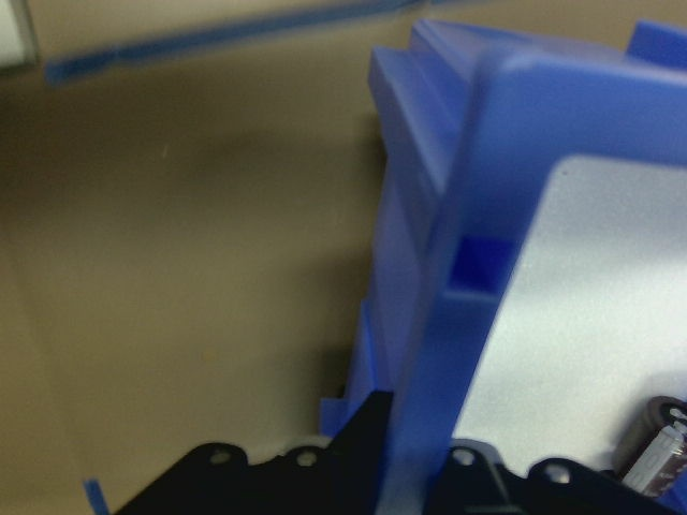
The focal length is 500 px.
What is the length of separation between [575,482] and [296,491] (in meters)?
0.057

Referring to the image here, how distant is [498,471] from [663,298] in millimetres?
149

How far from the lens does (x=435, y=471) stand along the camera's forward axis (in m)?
0.112

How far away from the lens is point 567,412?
0.229 metres

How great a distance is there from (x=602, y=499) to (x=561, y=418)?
0.479 feet

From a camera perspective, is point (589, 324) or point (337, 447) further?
point (589, 324)

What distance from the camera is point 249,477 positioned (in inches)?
4.10

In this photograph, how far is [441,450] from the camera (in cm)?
11.0

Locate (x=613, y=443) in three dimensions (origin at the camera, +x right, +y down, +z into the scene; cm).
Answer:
(12.5, 8.8, 23.4)

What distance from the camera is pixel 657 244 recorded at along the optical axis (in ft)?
0.656

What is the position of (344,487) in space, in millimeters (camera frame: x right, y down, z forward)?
(-1, 47, 101)

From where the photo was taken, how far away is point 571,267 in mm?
202

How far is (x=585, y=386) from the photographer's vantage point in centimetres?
22.5

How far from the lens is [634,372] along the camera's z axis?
223 millimetres

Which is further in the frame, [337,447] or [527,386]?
[527,386]

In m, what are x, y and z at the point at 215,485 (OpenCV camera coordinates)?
(-0.027, 0.047, 0.102)

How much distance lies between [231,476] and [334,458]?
2.2cm

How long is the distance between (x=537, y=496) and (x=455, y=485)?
0.053 feet

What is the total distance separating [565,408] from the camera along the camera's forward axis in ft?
0.750

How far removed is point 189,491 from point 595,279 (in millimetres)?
174

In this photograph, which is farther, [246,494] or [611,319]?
[611,319]
